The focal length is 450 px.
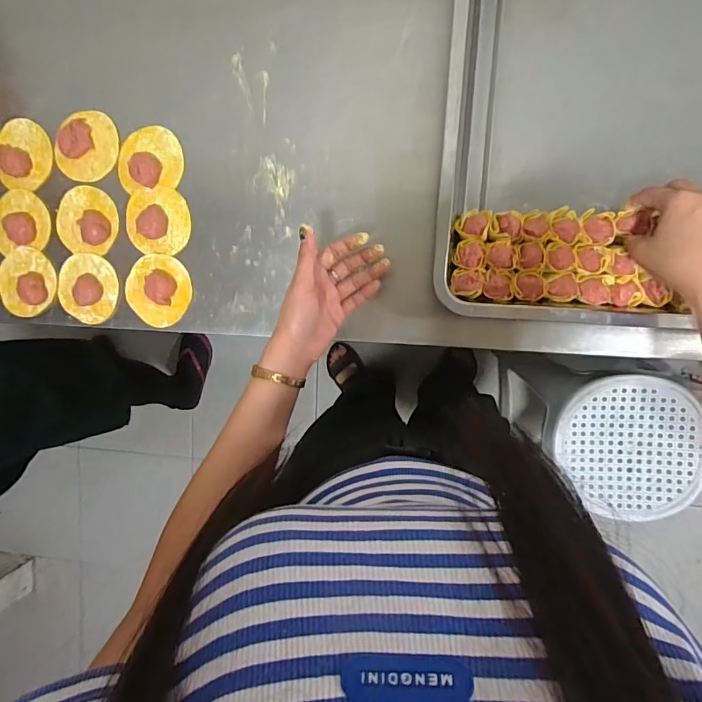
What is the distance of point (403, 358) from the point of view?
1292 mm

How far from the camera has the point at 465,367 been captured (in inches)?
48.88

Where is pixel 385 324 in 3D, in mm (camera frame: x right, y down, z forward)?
(40, -30, 521)

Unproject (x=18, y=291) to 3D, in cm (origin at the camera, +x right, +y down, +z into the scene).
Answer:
(-41.4, -7.4, 56.4)

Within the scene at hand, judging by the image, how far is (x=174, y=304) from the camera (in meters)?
0.547

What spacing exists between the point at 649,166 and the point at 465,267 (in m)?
0.217

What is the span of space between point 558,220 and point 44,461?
155.5 cm

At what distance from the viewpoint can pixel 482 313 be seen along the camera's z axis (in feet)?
1.522

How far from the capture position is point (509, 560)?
20.3 cm

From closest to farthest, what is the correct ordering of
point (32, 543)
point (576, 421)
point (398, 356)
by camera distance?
point (576, 421) < point (398, 356) < point (32, 543)

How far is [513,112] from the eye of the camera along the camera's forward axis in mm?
481

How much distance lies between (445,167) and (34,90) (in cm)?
51.8

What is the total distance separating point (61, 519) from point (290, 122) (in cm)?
160.1

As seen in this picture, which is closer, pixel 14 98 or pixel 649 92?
pixel 649 92

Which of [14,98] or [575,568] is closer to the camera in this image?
[575,568]

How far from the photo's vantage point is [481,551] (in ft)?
0.677

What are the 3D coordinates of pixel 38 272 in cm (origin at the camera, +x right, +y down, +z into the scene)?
(-39.3, -9.9, 56.9)

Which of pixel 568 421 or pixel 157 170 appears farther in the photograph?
pixel 568 421

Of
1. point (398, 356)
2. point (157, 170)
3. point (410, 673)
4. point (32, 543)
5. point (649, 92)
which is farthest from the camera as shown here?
point (32, 543)

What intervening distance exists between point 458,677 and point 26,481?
159.1 cm

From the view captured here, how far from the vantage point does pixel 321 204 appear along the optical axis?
51.6 cm

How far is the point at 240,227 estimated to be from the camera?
53.0cm

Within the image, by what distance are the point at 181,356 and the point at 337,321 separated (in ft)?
3.402
